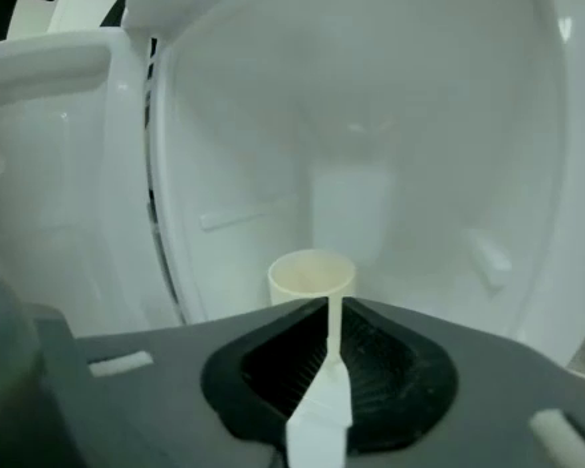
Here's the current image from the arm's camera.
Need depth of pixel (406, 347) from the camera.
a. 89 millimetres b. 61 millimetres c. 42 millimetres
b. 61 millimetres
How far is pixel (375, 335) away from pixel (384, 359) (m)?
0.011 metres
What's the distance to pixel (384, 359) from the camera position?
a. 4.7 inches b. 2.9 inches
b. 2.9 inches
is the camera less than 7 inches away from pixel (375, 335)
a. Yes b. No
a. Yes
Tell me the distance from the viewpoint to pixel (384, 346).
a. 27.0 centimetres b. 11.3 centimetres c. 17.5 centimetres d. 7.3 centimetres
d. 7.3 centimetres
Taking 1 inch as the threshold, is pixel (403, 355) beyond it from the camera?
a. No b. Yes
b. Yes
